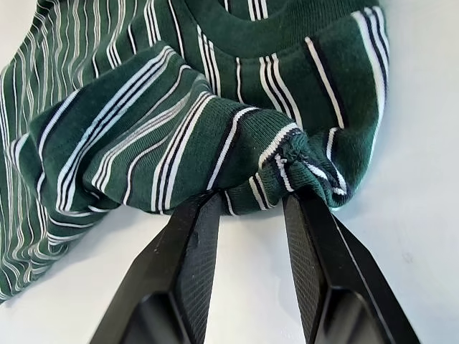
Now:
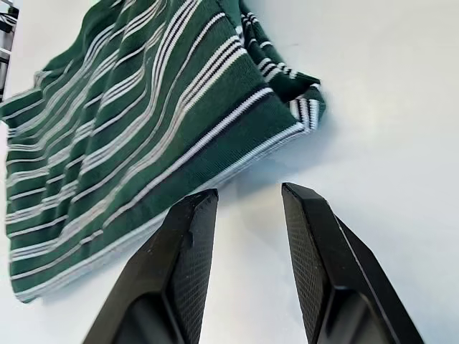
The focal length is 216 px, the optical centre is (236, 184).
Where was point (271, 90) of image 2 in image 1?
moved
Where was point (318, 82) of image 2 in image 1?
moved
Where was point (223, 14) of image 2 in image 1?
moved
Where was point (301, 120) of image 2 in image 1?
moved
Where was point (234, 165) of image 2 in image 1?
moved
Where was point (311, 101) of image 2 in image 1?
moved
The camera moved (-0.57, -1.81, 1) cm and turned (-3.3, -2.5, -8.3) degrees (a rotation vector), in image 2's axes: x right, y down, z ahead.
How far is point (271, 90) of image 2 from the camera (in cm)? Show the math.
In image 1: it moved, so can't triangulate
Depth ~ 9.8 cm
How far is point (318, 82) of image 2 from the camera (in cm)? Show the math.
In image 1: it moved, so can't triangulate
Depth ~ 10.7 cm
